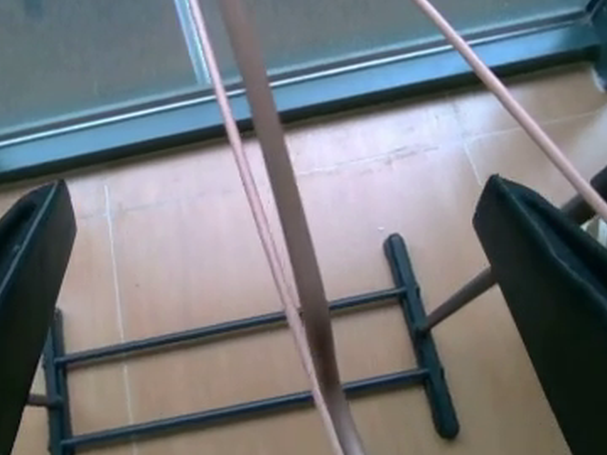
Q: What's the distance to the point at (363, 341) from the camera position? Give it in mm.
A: About 1135 mm
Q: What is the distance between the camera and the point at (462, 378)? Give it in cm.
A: About 112.5 cm
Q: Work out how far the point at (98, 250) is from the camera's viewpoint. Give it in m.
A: About 1.160 m
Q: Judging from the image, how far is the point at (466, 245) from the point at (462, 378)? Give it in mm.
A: About 270 mm
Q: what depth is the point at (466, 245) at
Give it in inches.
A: About 47.2 in
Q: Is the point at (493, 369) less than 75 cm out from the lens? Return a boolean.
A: False
